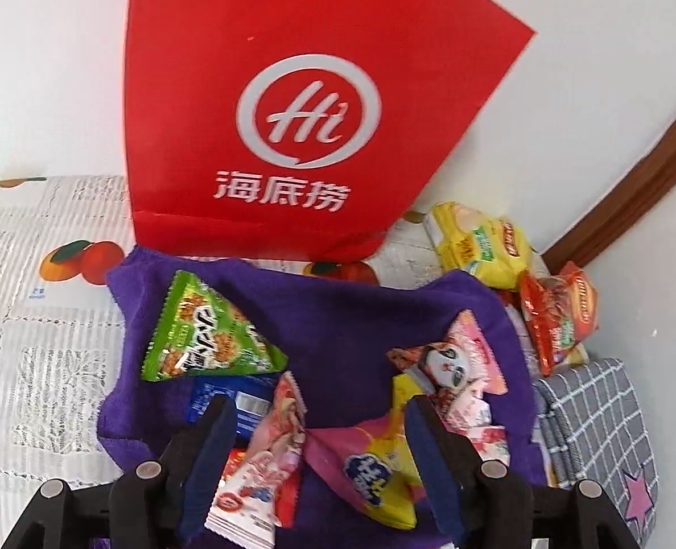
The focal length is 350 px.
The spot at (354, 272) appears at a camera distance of 35.1 cm.
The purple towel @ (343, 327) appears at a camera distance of 28.7 cm.
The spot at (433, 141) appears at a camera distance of 22.9 cm.
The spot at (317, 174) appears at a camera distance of 23.7 cm.
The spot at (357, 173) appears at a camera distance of 24.3 cm.
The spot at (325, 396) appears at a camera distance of 25.1 cm.
